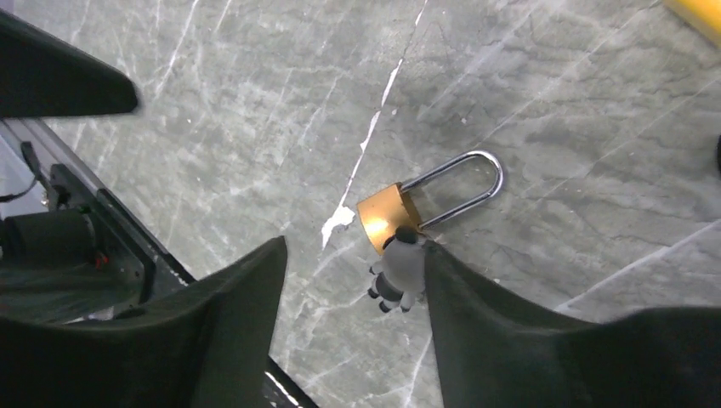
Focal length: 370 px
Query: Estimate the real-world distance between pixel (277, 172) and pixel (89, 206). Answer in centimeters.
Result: 25.4 cm
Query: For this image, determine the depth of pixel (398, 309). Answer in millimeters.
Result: Approximately 202 mm.
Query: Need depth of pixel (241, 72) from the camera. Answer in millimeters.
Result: That's 241 mm.
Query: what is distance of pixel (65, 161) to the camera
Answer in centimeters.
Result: About 40.1 cm from the camera.
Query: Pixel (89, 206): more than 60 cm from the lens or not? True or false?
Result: false
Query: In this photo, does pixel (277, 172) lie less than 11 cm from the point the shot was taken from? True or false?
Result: false
